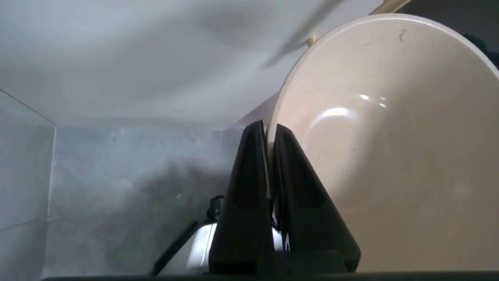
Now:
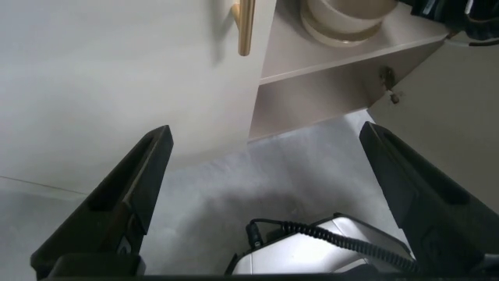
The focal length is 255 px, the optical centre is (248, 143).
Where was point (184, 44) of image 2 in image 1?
[258, 50]
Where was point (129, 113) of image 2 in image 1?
[168, 78]
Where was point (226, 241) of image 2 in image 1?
[178, 206]
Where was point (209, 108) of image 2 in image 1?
[230, 94]
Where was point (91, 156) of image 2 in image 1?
[98, 97]
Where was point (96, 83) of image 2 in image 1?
[169, 51]
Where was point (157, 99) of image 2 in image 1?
[200, 76]
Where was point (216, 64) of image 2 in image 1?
[265, 69]
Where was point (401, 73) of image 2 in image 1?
hidden
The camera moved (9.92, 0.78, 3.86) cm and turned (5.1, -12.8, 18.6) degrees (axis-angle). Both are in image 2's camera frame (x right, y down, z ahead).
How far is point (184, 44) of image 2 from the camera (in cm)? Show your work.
Match in image 1: (258, 50)
Lens distortion: small
Without the rotation = (258, 50) rotated by (-5.1, 12.8, -18.6) degrees = (288, 66)
Shift in x = 288 - 184 = 104 px
Pixels from centre = 288 - 248 = 40 px
Depth = (focal length * move right - pixels from centre * move ahead) / shift = (255 * 9.92 - 40 * 3.86) / 104 = (2529.6 - 154.4) / 104 = 2375.2 / 104 = 22.8 cm
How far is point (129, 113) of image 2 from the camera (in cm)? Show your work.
Match in image 1: (168, 78)
Lens distortion: small
Without the rotation = (168, 78) rotated by (-5.1, 12.8, -18.6) degrees = (215, 122)
Shift in x = 215 - 129 = 86 px
Pixels from centre = 215 - 248 = -33 px
Depth = (focal length * move right - pixels from centre * move ahead) / shift = (255 * 9.92 - (-33) * 3.86) / 86 = (2529.6 - (-127.38)) / 86 = 2656.98 / 86 = 30.9 cm
